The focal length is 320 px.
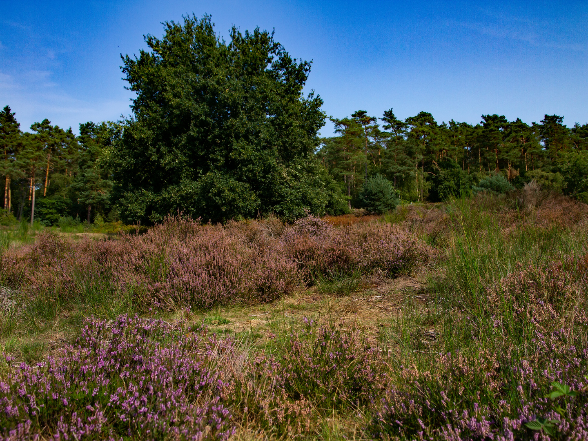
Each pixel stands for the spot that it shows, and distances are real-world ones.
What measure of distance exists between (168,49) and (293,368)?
19500 mm

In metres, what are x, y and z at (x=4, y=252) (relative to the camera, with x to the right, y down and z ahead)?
(-4.59, 0.52, 5.26)

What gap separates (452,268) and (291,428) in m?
2.46

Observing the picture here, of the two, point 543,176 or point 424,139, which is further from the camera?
point 424,139

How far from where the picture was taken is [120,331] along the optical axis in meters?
2.18

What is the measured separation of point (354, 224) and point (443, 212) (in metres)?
2.37

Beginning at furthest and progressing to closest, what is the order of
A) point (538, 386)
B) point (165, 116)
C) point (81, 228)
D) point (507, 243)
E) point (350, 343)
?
point (81, 228) → point (165, 116) → point (507, 243) → point (350, 343) → point (538, 386)

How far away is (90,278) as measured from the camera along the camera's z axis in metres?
4.12

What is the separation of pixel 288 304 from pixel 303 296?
0.35 meters

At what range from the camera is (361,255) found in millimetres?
4807

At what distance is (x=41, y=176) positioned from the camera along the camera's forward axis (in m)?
42.2

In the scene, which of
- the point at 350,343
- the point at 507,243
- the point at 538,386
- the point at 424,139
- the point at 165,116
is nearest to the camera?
the point at 538,386

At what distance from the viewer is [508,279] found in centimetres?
272

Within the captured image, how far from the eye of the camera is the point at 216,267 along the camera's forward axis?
4.23 meters

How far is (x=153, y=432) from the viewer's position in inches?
53.1

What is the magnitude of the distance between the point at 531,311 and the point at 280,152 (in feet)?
48.3

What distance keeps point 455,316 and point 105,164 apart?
1710 cm

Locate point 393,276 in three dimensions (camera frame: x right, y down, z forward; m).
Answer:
(1.47, 0.83, 4.67)

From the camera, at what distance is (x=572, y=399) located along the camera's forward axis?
123 centimetres

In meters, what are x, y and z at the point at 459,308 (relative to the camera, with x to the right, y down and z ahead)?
(1.50, 0.80, 2.86)

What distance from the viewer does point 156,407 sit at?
149cm
